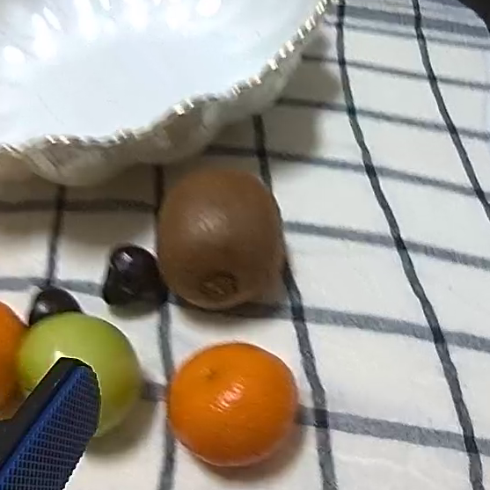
[request] Measuring how far the green apple is from the kiwi, with the tape's end hooked on the green apple, which way does the tape run across the photo: right or left?
[reply] right
[request] If you flipped this picture across its horizontal axis, on which side of the kiwi would the green apple be: right or left?
[reply] left
[request] With y measured upward from the image's bottom edge, which of the green apple or the kiwi comes first when sorting by y descending?
[reply] the kiwi
[request] If this image were split down the middle into two tiles, which tile would hold the part of the white scalloped bowl at pixel x=110, y=52, right or left?
[reply] left
